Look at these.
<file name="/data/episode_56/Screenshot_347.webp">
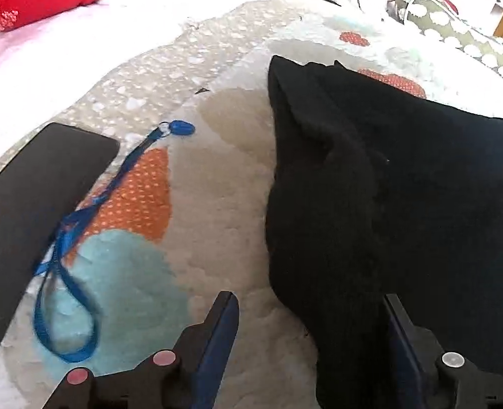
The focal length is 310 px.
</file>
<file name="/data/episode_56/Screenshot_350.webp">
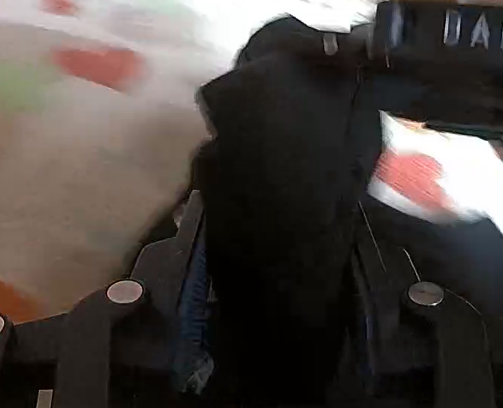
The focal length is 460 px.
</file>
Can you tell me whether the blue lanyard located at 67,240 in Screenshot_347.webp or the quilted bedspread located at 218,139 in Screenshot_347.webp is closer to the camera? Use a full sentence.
In the depth comparison of the blue lanyard located at 67,240 in Screenshot_347.webp and the quilted bedspread located at 218,139 in Screenshot_347.webp, the closer one is the blue lanyard.
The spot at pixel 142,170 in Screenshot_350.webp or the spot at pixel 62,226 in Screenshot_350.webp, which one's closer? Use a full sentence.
For the spot at pixel 62,226 in Screenshot_350.webp versus the spot at pixel 142,170 in Screenshot_350.webp, closer to the camera is the spot at pixel 62,226 in Screenshot_350.webp.
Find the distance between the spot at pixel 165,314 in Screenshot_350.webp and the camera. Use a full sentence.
The depth at the spot at pixel 165,314 in Screenshot_350.webp is 8.3cm.
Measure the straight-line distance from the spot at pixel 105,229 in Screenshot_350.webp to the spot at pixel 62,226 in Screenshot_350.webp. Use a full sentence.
The straight-line distance between the spot at pixel 105,229 in Screenshot_350.webp and the spot at pixel 62,226 in Screenshot_350.webp is 2.7cm.
